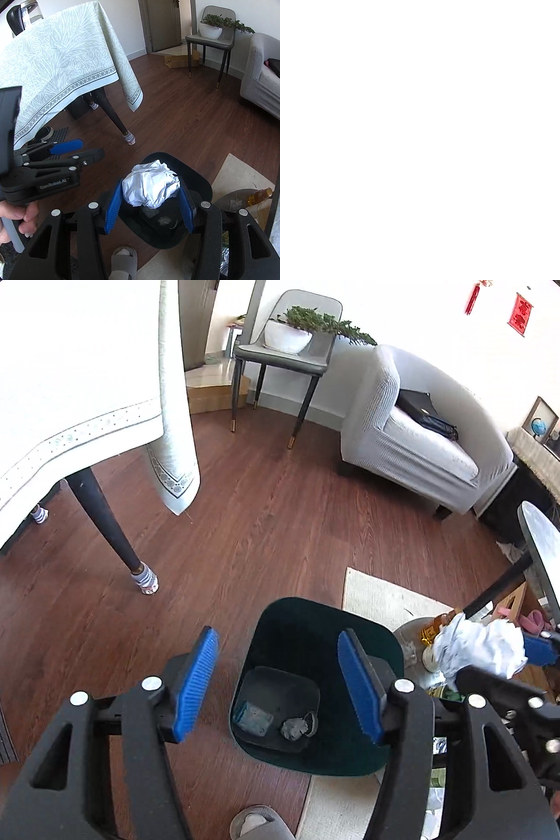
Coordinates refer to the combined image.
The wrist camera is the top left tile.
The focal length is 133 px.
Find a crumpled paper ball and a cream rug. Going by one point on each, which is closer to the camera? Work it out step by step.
Crumpled paper ball: pixel (151, 185), depth ≈ 9.8 cm
Cream rug: pixel (241, 176), depth ≈ 55.8 cm
Comparison: 9.8 < 55.8
Answer: crumpled paper ball
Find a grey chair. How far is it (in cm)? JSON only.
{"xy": [210, 40], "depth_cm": 74.8}
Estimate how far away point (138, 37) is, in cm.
152.4
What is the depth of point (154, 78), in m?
1.22
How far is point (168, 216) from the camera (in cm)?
51.0
